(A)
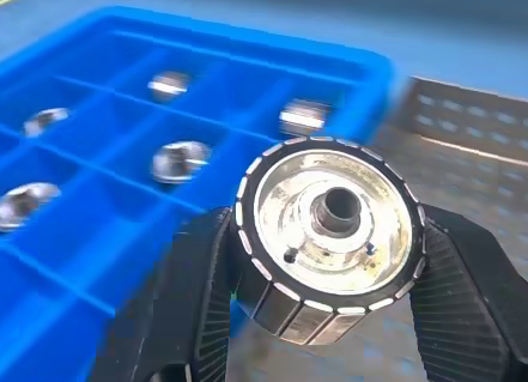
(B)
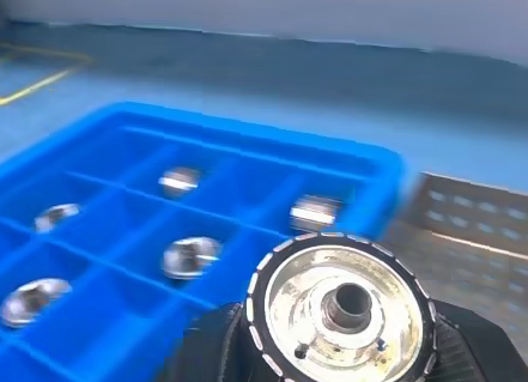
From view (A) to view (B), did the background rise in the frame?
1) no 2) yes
1) no
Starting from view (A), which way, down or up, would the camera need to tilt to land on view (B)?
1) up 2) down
1) up
